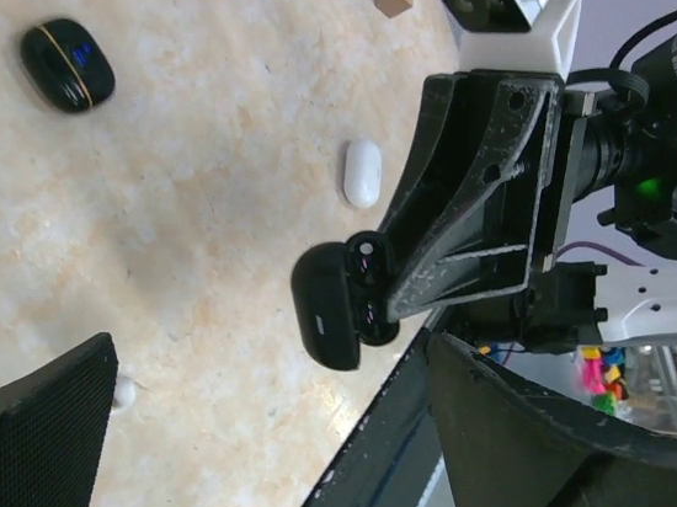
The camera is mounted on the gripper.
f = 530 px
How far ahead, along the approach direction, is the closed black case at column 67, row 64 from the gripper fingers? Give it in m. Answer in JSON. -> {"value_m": 0.203}
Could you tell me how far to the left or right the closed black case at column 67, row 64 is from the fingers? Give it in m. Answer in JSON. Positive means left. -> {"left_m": 0.117}
